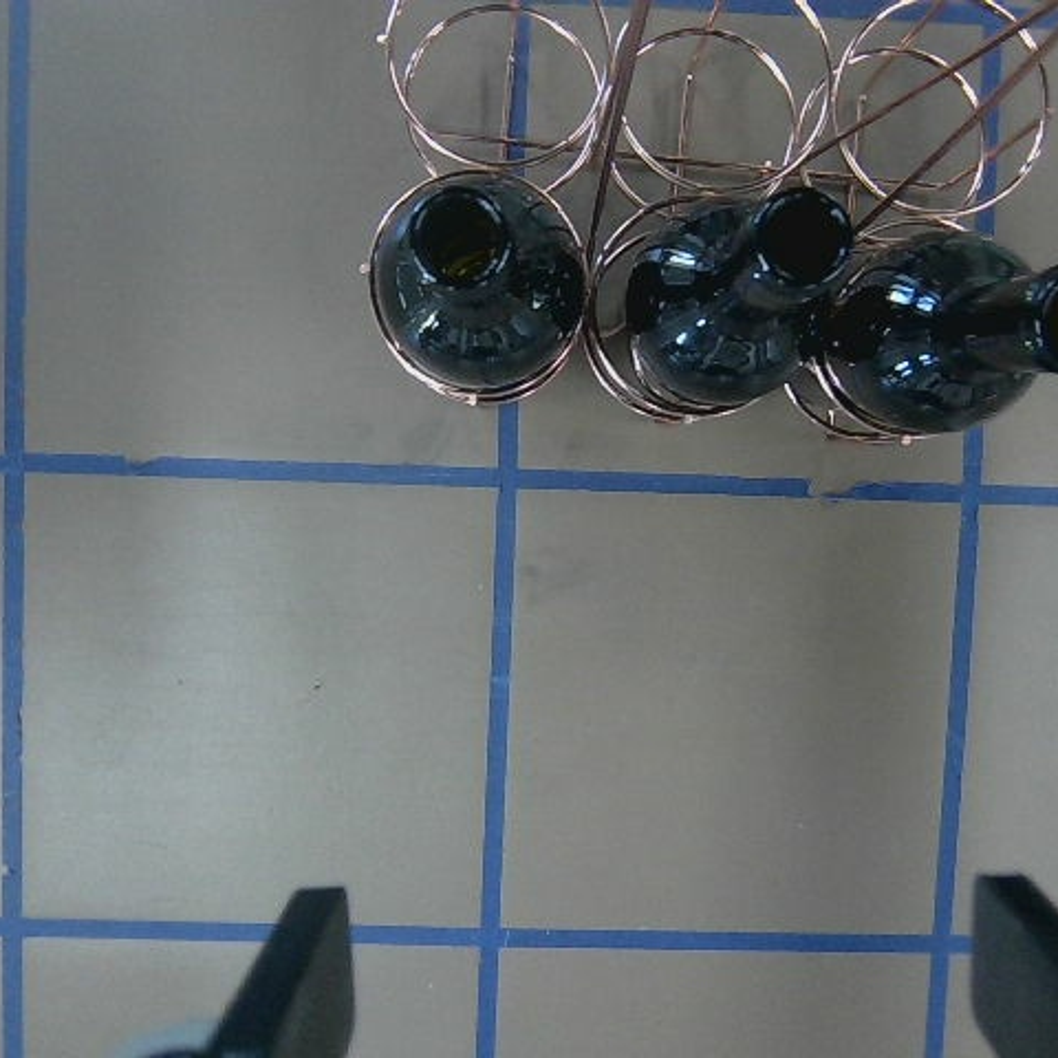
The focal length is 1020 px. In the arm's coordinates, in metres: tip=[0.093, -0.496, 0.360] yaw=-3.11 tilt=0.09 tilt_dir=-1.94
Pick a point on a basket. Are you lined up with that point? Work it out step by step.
Basket: pixel (499, 76)
Going straight down, the gripper lands at: (581, 633)
Gap right in the picture ≈ -0.036 m
Gap up in the picture ≈ 0.277 m
Picture right, in the arm's axes = (cos(yaw), sin(yaw)) = (cos(-3.11), sin(-3.11)) = (-1.000, -0.032)
Picture up, in the arm's axes = (-sin(yaw), cos(yaw)) = (0.032, -1.000)
Move = gap right · picture right + gap up · picture up = -0.036 · (-1.000, -0.032) + 0.277 · (0.032, -1.000) = (0.045, -0.276) m
New position = tip + move = (0.093, -0.496) + (0.045, -0.276) = (0.138, -0.772) m
Length of the move = √(0.045² + (-0.276)²) = 0.280 m
Lined up (within 0.02 m)? 0.280 ≥ 0.02, so no
